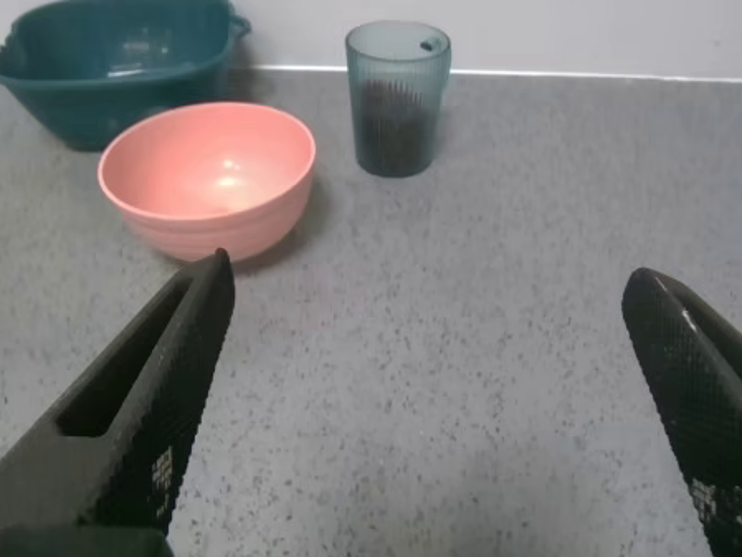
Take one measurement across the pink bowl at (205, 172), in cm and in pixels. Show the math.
Actual size ≈ 14.2 cm
Edges: (99, 181), (311, 181)
Size in the image = 311 - 99 = 212 px
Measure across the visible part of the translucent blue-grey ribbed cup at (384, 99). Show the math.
Actual size ≈ 7.3 cm
Edges: (351, 99), (440, 99)
Size in the image = 440 - 351 = 89 px
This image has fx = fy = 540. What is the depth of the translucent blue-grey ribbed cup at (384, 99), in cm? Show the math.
Distance from the camera = focal length * actual size / size in the image = 540 * 7.3 / 89 = 44.3 cm
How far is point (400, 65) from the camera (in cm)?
40.2
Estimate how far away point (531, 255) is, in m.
0.41
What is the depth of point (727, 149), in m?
0.53
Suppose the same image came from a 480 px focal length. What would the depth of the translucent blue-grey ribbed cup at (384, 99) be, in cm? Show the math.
Distance from the camera = focal length * actual size / size in the image = 480 * 7.3 / 89 = 39.4 cm
